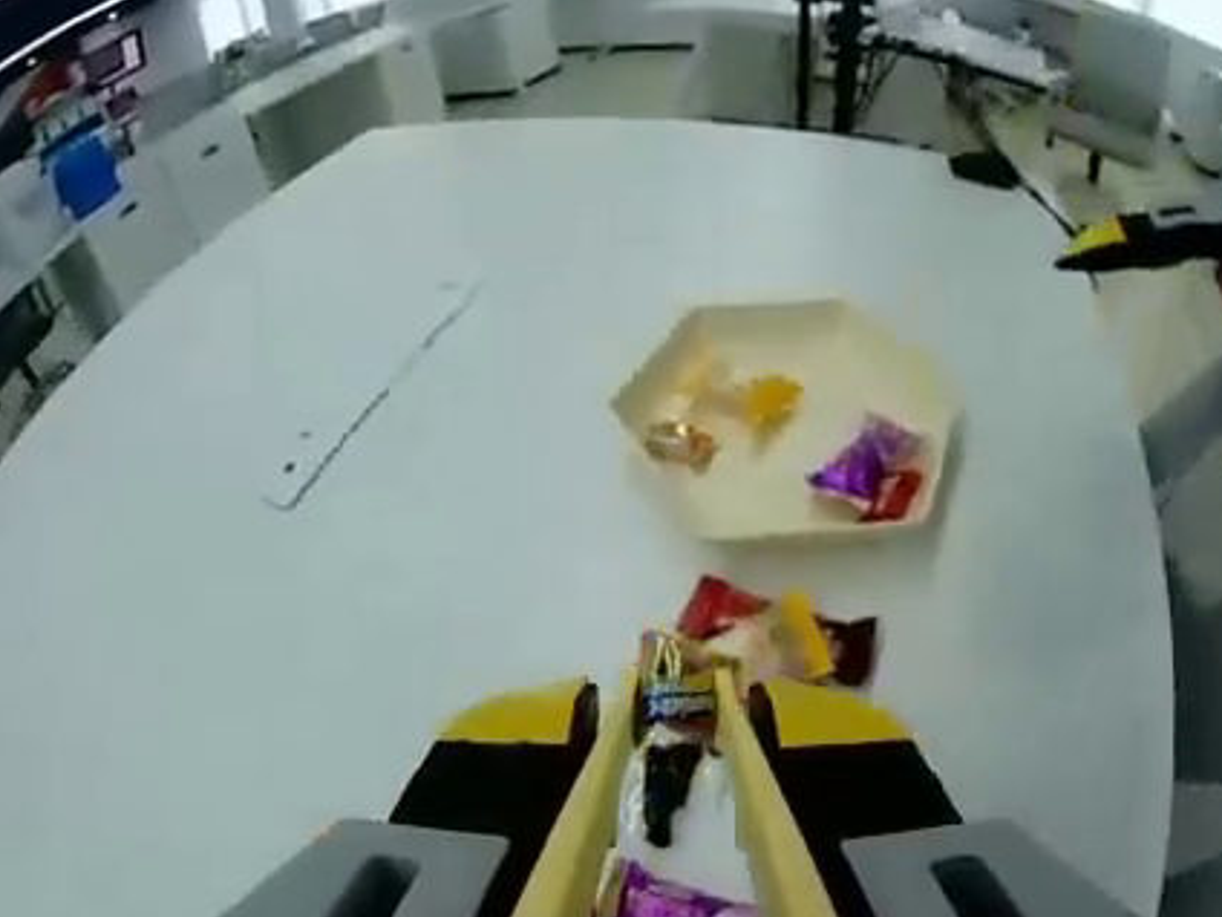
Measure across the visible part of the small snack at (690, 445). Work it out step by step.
True span ≈ 4.2 cm
Opposite edges: (647, 434), (714, 452)
Span in the image = sqrt((714 - 647)^2 + (452 - 434)^2) = 69 px
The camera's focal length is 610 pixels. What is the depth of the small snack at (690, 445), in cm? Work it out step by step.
Depth = focal length * true span / span in the image = 610 * 4.2 / 69 = 37.1 cm
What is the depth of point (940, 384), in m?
0.371
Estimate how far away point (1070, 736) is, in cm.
23.0
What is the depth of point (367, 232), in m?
0.664
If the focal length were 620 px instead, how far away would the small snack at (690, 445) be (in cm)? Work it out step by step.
Depth = focal length * true span / span in the image = 620 * 4.2 / 69 = 37.7 cm
